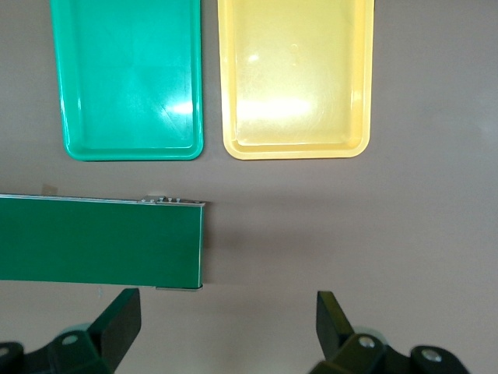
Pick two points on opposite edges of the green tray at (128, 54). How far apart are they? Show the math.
True span ≈ 25.1 cm
Edge pixels: (59, 80), (201, 78)
Apparent span = √((201 - 59)² + (80 - 78)²) = 142 px
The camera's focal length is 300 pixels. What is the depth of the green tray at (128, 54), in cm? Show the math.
Distance from the camera = focal length · true span / apparent span = 300 · 25.1 / 142 = 53.0 cm
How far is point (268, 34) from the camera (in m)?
0.538
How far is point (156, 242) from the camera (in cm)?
52.4
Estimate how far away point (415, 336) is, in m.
0.628
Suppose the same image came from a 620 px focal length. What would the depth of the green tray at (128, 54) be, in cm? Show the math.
Distance from the camera = focal length · true span / apparent span = 620 · 25.1 / 142 = 109.6 cm
